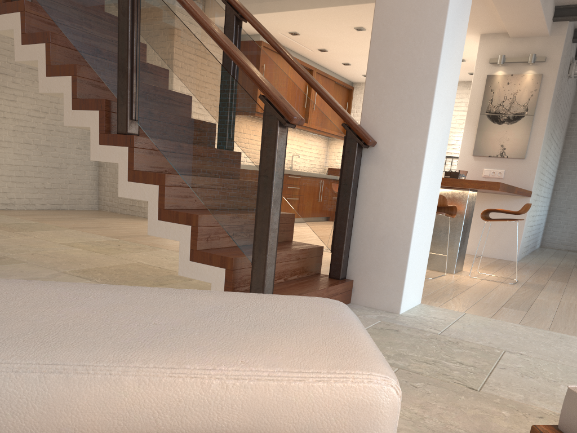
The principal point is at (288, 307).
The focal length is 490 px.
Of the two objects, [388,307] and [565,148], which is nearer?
[388,307]

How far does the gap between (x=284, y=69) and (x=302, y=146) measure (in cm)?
555

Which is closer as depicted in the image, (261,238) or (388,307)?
(261,238)

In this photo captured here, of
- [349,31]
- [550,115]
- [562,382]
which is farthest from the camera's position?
[349,31]

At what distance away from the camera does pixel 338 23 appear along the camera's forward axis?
648 cm

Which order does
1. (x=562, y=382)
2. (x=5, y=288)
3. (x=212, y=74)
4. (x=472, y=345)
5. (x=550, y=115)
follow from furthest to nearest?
(x=550, y=115), (x=472, y=345), (x=212, y=74), (x=562, y=382), (x=5, y=288)

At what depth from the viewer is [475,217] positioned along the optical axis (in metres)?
6.75

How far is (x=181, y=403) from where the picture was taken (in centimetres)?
72

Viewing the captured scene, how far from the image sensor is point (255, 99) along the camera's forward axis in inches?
133

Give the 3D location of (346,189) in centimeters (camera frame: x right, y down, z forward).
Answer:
(37, -75, 310)

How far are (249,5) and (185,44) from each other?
4773mm

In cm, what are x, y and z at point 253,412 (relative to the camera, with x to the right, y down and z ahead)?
(-5, 16, 74)

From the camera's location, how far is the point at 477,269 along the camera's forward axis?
5.21 meters

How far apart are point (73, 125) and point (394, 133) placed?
195 centimetres

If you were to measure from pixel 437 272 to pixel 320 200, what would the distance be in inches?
88.1

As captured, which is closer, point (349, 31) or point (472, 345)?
point (472, 345)

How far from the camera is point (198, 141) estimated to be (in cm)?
258

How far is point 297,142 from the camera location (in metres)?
3.26

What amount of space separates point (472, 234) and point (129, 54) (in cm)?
537

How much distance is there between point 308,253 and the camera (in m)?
3.19

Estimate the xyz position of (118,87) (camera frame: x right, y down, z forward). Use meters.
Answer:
(-0.96, -1.24, 2.76)

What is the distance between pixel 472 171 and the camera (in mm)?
6668

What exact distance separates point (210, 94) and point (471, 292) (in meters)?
2.69
